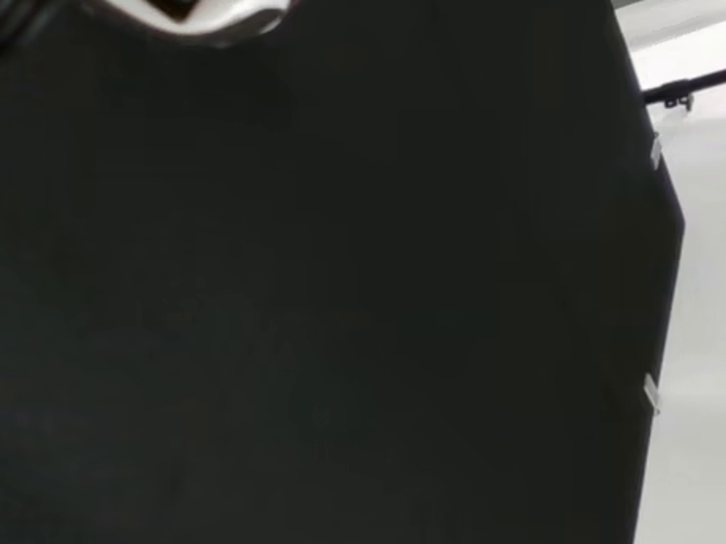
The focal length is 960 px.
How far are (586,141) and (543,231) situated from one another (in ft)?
0.469

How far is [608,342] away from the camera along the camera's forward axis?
83.6 cm

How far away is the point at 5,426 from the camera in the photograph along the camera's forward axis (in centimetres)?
33.1

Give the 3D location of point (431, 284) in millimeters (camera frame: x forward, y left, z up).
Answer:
(585, -42, -8)

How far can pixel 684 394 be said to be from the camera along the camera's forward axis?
2.968 ft

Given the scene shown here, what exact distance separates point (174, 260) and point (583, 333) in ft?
1.531

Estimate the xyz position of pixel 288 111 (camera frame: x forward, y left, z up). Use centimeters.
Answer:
(48.1, 3.7, 8.0)

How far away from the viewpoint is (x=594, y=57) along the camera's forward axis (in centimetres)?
88.0

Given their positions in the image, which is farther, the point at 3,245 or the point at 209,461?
the point at 209,461

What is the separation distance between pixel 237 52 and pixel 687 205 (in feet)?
2.566

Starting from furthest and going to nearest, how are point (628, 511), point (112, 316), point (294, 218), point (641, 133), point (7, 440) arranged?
point (641, 133) > point (628, 511) > point (294, 218) > point (112, 316) > point (7, 440)

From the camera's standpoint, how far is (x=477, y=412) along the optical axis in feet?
2.024

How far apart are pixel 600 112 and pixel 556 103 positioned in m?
0.105

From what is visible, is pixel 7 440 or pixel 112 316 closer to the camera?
pixel 7 440

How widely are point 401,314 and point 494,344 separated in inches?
4.76

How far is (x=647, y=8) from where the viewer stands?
1.279 meters

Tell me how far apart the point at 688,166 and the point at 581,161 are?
0.388 meters

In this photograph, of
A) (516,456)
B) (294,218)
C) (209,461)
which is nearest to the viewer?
(209,461)

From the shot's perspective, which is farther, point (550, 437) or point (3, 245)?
point (550, 437)

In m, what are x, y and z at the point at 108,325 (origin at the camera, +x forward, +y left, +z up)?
(0.372, 0.097, -0.021)

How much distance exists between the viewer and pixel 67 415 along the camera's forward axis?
1.155ft

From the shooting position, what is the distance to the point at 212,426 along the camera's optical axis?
413mm

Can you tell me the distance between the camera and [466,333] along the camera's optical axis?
0.616 metres
